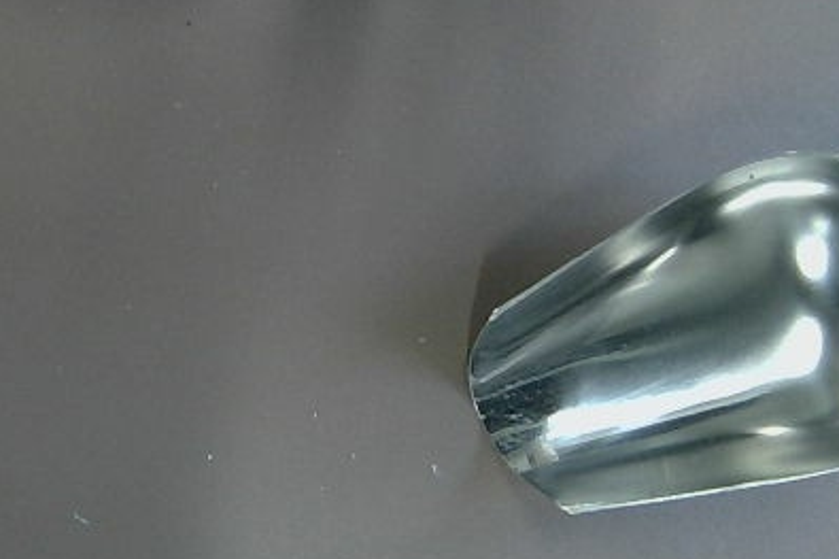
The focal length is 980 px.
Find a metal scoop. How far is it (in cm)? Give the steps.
Location: (735, 334)
Opposite edges: (715, 180), (764, 485)
Apparent span = sqrt((764 - 715)^2 + (485 - 180)^2) = 309 px
True span: about 9.9 cm
Depth = focal length * true span / apparent span = 980 * 9.9 / 309 = 31.4 cm
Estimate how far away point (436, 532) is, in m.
0.326
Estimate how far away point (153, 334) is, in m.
0.324
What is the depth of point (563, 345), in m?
0.313
